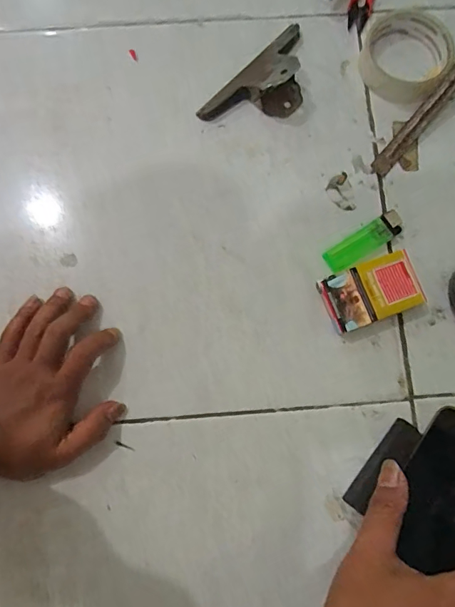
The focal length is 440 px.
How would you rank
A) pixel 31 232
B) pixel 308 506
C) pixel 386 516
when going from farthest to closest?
1. pixel 31 232
2. pixel 308 506
3. pixel 386 516

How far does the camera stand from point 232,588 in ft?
1.169

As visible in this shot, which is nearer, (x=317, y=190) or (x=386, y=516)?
(x=386, y=516)

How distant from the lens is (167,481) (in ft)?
1.224

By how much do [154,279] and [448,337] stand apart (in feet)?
0.906

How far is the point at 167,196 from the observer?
422 millimetres

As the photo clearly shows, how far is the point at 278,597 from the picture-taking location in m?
0.356

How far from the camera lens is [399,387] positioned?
0.390 meters

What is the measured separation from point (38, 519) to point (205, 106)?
403 millimetres

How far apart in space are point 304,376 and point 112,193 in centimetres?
25.1

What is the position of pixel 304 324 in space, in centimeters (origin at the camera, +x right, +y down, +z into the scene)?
(7.0, 1.9, 39.7)

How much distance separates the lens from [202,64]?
0.435m

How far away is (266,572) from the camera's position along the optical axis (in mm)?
358

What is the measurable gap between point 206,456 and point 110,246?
0.697 feet

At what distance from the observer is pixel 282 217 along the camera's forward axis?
413 millimetres

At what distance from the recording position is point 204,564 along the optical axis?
0.356 metres

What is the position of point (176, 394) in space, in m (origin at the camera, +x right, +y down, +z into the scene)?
(-0.045, 0.081, 0.390)

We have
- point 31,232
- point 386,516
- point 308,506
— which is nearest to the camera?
point 386,516

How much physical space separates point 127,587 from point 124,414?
0.135 m

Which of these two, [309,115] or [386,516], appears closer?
[386,516]

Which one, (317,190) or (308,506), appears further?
(317,190)

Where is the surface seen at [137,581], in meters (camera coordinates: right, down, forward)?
(-0.072, 0.224, 0.352)

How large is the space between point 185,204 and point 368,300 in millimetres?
192
